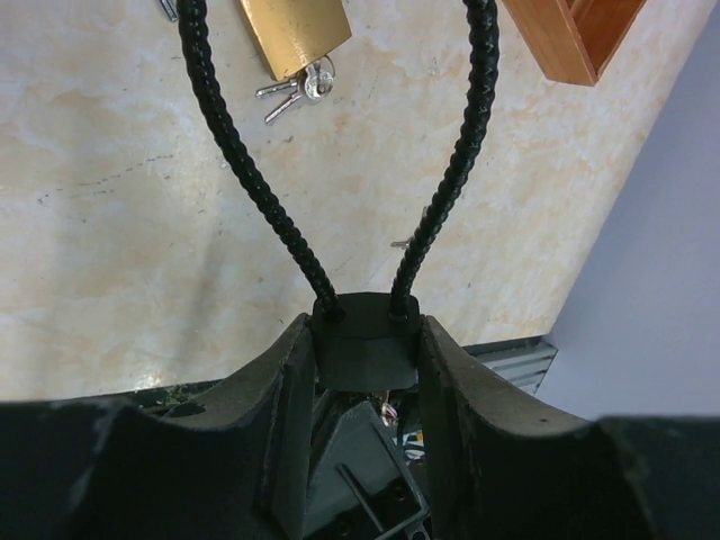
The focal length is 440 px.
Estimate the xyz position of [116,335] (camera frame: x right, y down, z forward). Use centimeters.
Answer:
(-15.4, 4.0, 27.0)

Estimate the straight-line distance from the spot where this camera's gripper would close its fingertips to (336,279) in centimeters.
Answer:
21.8

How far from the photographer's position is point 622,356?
2.221ft

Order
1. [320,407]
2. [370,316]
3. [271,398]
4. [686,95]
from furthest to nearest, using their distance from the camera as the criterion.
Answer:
1. [686,95]
2. [320,407]
3. [370,316]
4. [271,398]

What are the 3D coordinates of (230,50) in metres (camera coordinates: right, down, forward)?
(-0.074, -0.120, 0.238)

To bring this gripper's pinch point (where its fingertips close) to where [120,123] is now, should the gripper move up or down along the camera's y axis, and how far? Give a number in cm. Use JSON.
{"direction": "up", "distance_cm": 9.4}

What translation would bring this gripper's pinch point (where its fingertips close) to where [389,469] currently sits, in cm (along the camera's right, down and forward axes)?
(1.0, 7.0, 4.8)

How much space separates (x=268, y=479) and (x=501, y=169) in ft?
1.364

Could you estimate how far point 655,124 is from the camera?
2.015 feet

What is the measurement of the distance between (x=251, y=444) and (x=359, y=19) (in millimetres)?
281

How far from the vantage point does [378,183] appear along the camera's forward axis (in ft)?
1.136

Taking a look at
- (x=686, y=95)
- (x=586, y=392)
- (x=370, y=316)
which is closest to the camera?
(x=370, y=316)

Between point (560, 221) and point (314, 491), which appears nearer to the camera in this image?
point (314, 491)

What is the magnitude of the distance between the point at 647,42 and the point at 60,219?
0.604 m

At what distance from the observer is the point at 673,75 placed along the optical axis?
0.580m

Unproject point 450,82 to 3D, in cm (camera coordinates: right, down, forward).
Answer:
(6.7, -14.8, 34.5)

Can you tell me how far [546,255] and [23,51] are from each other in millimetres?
557

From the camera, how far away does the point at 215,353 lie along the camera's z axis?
32.3 cm

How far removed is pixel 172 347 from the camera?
29.8cm

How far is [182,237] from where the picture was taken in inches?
10.56

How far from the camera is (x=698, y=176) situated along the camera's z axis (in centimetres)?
60.6

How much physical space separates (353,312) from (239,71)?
180 mm

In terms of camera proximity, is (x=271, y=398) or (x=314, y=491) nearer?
(x=271, y=398)

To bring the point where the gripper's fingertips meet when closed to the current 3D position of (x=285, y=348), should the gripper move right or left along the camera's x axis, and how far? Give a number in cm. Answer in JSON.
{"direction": "left", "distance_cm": 2.1}

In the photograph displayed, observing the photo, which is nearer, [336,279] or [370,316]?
[370,316]

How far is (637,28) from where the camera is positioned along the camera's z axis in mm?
476

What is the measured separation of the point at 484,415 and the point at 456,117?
1.109 feet
